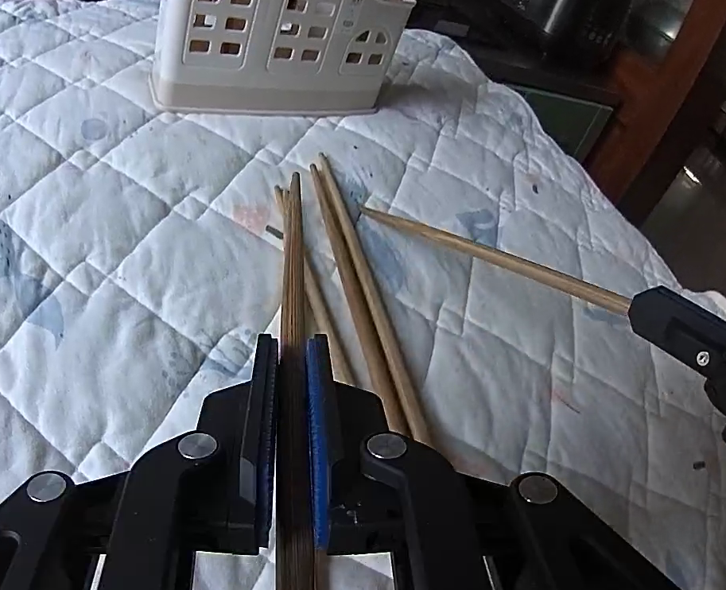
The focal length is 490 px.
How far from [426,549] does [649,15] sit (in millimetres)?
1340

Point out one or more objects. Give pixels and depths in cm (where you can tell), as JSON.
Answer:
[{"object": "cream utensil holder", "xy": [280, 28], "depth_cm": 30.1}, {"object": "dark brown chopstick", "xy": [290, 267]}]

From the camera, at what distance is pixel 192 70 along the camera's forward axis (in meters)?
0.30

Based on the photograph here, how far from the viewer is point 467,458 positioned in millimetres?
221

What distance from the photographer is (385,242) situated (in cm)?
30.1

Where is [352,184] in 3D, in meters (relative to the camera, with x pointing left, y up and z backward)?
(0.006, 0.075, -0.329)

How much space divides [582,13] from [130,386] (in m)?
1.03

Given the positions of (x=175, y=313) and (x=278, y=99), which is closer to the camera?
(x=175, y=313)

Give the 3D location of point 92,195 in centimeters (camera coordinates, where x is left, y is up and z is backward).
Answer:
(15.1, 5.3, -24.2)

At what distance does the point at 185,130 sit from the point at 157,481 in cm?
29.3

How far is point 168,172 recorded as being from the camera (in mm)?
274

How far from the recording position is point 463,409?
240mm

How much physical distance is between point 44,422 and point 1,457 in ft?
0.08

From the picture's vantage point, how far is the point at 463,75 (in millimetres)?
548

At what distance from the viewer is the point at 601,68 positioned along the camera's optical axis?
1.00 meters

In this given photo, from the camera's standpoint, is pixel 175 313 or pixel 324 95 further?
pixel 324 95

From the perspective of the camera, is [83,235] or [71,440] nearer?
[71,440]

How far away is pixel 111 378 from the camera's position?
0.18m
